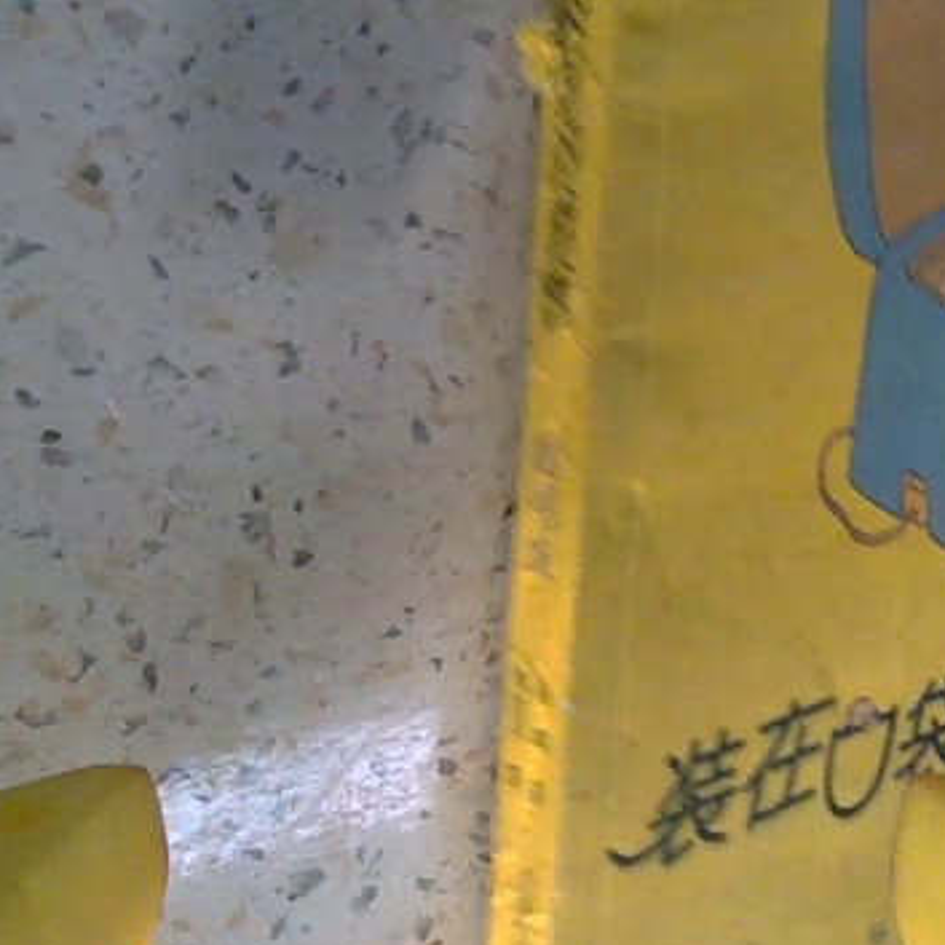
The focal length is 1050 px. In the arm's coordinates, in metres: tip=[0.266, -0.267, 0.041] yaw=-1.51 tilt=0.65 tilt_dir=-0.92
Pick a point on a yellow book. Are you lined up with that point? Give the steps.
Yellow book: at (943, 153)
Spot straight below the gripper: (386, 717)
Gap right in the image ≈ 0.072 m
Gap up in the image ≈ 0.067 m
Image right, in the arm's axes = (cos(yaw), sin(yaw)) = (cos(-1.51), sin(-1.51)) = (0.061, -0.998)
Image up, in the arm's axes = (-sin(yaw), cos(yaw)) = (0.998, 0.061)
Move = gap right × image right + gap up × image up = 0.072 × (0.061, -0.998) + 0.067 × (0.998, 0.061) = (0.071, -0.068) m
Goal = tip + move = (0.266, -0.267) + (0.071, -0.068) = (0.337, -0.335) m
Length of the move = √(0.071² + (-0.068)²) = 0.098 m
Lined up (within 0.02 m)? 0.098 ≥ 0.02, so no
